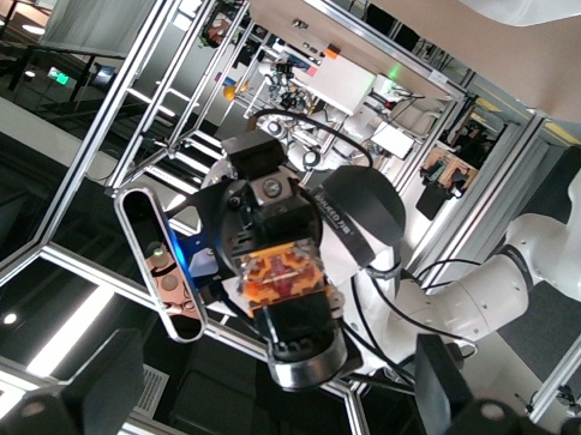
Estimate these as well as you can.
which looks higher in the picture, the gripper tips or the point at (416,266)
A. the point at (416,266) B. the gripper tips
A. the point at (416,266)
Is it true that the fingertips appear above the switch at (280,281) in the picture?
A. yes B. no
B. no
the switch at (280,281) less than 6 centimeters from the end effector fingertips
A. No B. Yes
B. Yes
